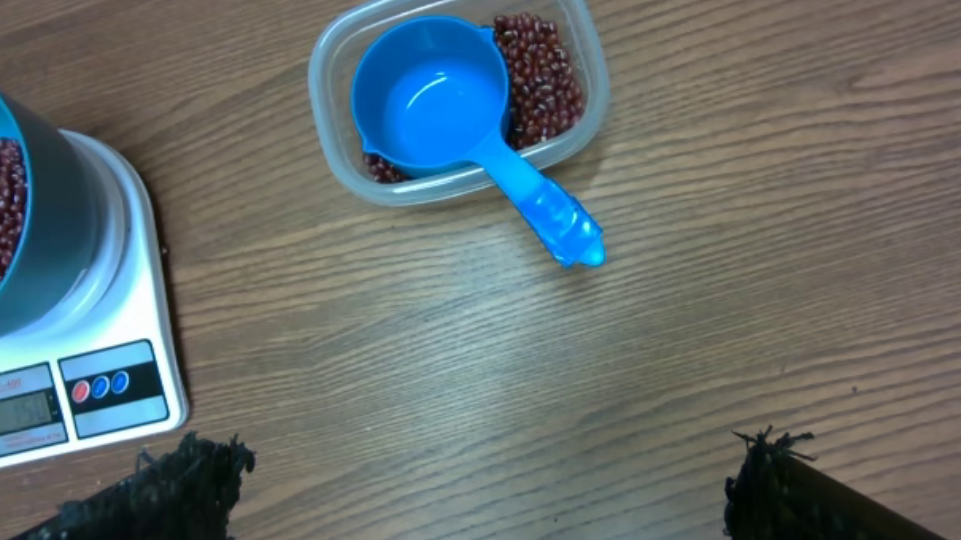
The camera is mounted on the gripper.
1. What vertical offset, in the gripper frame, lies between the bowl at 362,23 and the gripper's approach axis?
[1] 8.3 centimetres down
[2] 8.3 centimetres up
[2] 8.3 centimetres up
2. How far do the fingertips need to slide left or right to match up with the display at 21,412?
[1] 31.8 centimetres right
[2] 31.8 centimetres left
[2] 31.8 centimetres left
3. How far are you from the scale at 84,377? Measure from the fingertips.
[1] 101.9 centimetres
[2] 36.6 centimetres
[3] 61.1 centimetres
[2] 36.6 centimetres
4. Relative to my gripper, is the small blue scoop at 429,94 on the left or the right?
[1] left
[2] right
[1] left
